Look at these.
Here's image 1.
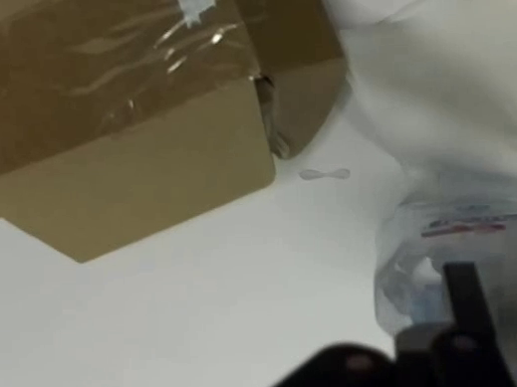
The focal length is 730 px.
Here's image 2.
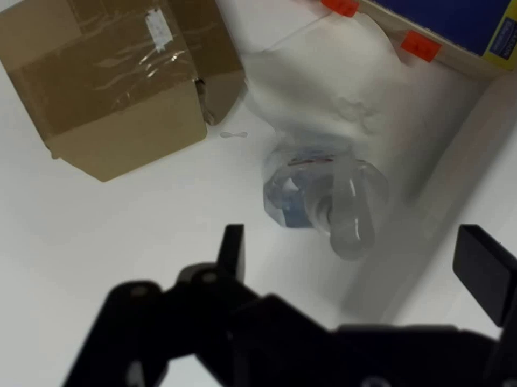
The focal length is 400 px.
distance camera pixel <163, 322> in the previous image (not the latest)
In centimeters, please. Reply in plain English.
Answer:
It's 34.2 centimetres away.
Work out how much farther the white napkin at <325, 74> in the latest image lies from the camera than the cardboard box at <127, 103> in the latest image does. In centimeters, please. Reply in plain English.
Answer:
4.9 centimetres.
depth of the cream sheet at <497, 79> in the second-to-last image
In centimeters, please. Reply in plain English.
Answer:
Estimated at 30.5 centimetres.
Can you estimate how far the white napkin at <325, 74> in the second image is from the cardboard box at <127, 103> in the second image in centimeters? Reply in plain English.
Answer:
They're about 15.3 centimetres apart.
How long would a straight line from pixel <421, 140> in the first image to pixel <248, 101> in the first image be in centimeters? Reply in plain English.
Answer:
~8.9 centimetres
